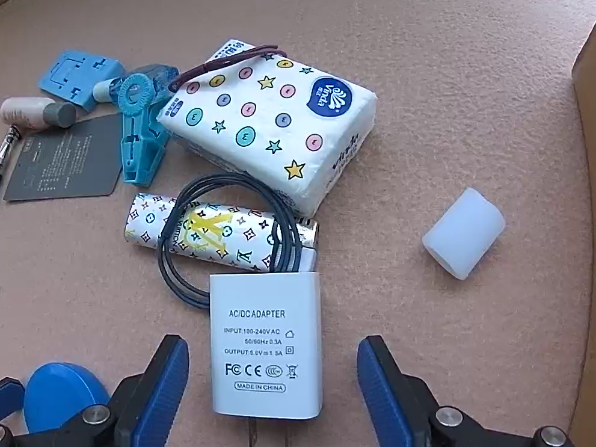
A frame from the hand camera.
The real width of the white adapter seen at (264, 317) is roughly 35 millimeters.
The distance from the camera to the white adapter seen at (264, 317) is 112 millimeters.
